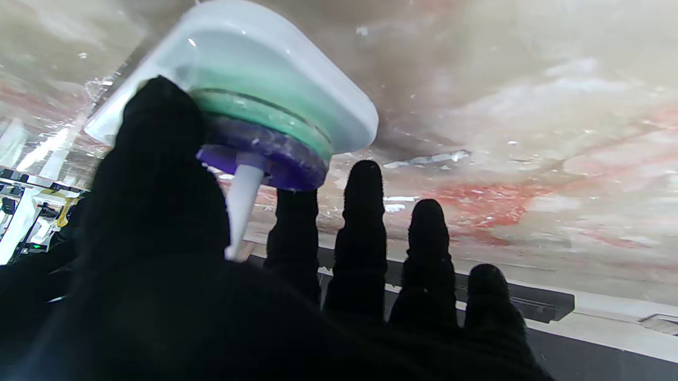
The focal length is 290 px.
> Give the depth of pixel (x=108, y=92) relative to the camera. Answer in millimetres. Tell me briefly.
Maybe 160 mm.
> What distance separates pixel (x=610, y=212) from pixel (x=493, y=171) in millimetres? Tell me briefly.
Around 94 mm.
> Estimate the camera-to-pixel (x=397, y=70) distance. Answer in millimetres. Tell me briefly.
97 mm, roughly.
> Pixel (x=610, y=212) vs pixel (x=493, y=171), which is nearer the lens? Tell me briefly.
Pixel (x=493, y=171) is closest.
